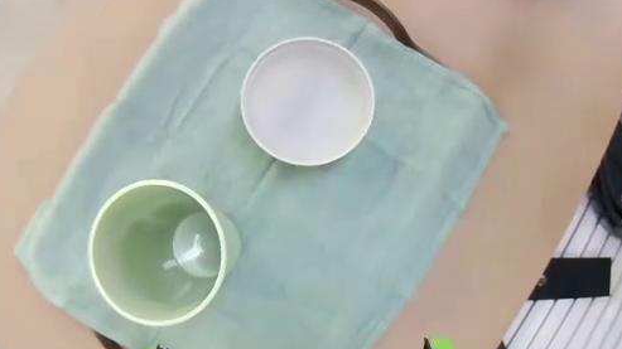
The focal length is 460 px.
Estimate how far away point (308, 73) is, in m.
0.41
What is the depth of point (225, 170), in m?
0.42
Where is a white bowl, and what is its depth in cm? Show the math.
Pixel: (308, 91)
Endpoints: (241, 102), (374, 102)
Size in pixels = 374 - 241 = 133 px
Real size ≈ 11.6 cm
Distance from the camera = focal length * real size / size in pixels = 460 * 11.6 / 133 = 40.1 cm
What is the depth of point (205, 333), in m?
0.41
